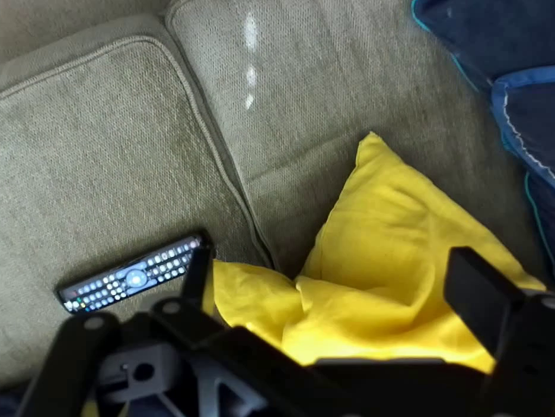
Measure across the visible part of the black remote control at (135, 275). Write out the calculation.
True size ~ 4.4 cm
Edge pixels: (130, 261), (142, 291)
Size in pixels = sqrt((142 - 130)**2 + (291 - 261)**2) = 32 px
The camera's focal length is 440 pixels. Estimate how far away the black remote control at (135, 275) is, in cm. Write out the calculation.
Distance = focal length * true size / size in pixels = 440 * 4.4 / 32 = 60.5 cm
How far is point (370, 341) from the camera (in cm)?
38.1
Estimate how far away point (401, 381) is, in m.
0.090
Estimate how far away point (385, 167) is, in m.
0.469
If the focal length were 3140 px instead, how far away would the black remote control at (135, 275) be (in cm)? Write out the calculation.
Distance = focal length * true size / size in pixels = 3140 * 4.4 / 32 = 431.8 cm
